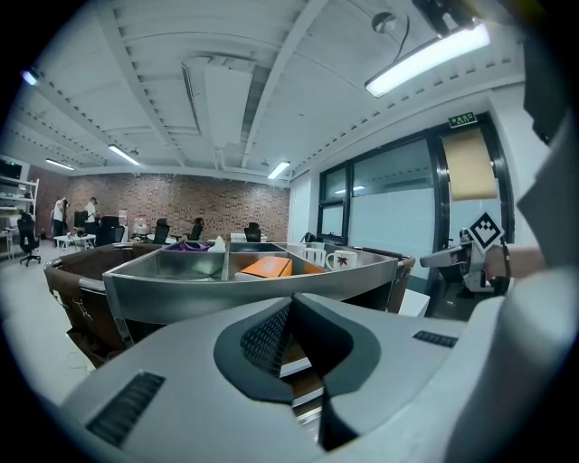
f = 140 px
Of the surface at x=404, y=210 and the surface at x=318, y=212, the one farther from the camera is the surface at x=318, y=212.
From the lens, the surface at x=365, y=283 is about 1.1 feet away.
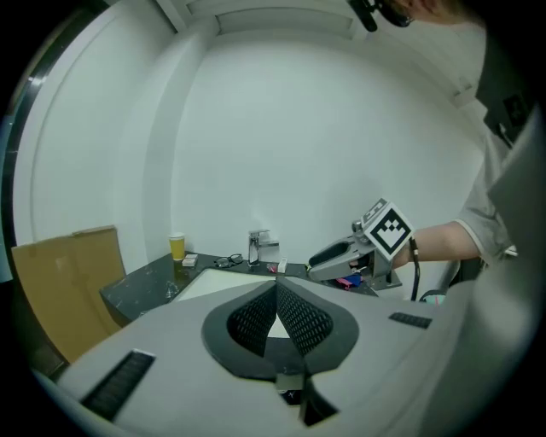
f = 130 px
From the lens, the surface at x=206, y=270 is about 1.8 feet away.
